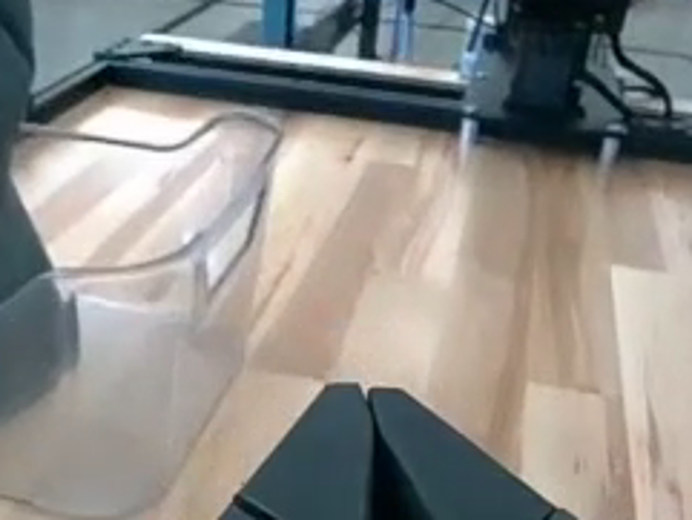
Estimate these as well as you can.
Judging from the image, how far is the spot at pixel (529, 142) from the spot at pixel (371, 357) (centimeters)? Return JSON.
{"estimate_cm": 35.8}
which one closer to camera, the spot at pixel (156, 357) or the spot at pixel (529, 142)? Return JSON.
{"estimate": "spot at pixel (156, 357)"}
Check the photo: how much farther is the spot at pixel (584, 53) than the spot at pixel (371, 357) (centimeters)? Return JSON.
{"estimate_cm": 28.5}
Determine the distance from the spot at pixel (41, 463) to the spot at pixel (584, 53). [centimeters] Return JSON.
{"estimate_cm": 54.3}
What's the additional depth of the spot at pixel (274, 127) compared with the spot at pixel (41, 463) (centimeters)? Return JSON.
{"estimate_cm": 37.4}
140 cm — is the spot at pixel (24, 162) closer than that to the camera? Return JSON.
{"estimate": true}
